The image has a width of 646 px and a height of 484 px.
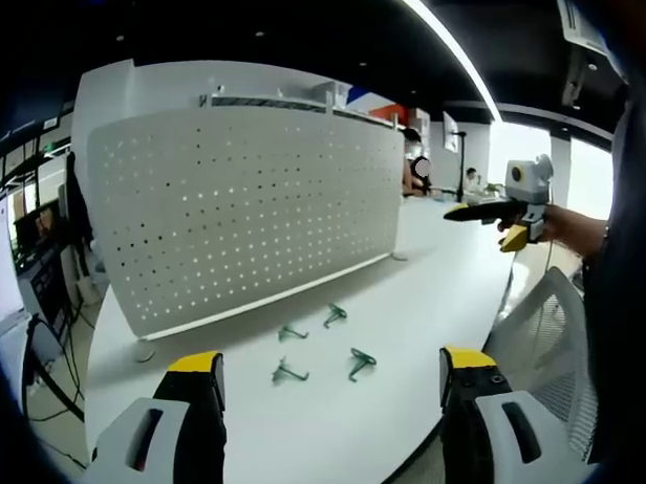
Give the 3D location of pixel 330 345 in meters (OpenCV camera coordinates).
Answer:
(0.012, 0.165, 0.329)

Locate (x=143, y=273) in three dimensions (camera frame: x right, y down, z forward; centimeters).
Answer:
(-29.0, 4.8, 27.0)

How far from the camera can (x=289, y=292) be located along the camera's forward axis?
46.8 cm

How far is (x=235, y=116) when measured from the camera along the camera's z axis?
0.976 ft

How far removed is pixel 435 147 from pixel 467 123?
45.18 inches

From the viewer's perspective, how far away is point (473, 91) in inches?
113.38

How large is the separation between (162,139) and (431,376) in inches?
20.61

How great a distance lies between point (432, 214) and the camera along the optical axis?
4.086ft

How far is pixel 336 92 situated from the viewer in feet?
8.29

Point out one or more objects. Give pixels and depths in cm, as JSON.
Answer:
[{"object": "white perforated mounting plate", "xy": [241, 212], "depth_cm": 35.7}]

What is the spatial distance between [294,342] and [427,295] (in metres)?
0.31

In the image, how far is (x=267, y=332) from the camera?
35.4cm

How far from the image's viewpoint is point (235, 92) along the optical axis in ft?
7.29

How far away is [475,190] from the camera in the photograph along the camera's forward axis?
298.4 centimetres

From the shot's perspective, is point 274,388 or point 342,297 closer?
point 274,388

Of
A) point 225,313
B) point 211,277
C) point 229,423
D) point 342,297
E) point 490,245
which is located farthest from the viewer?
point 490,245

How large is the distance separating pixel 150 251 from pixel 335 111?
9.789 ft

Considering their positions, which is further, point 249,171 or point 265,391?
point 249,171
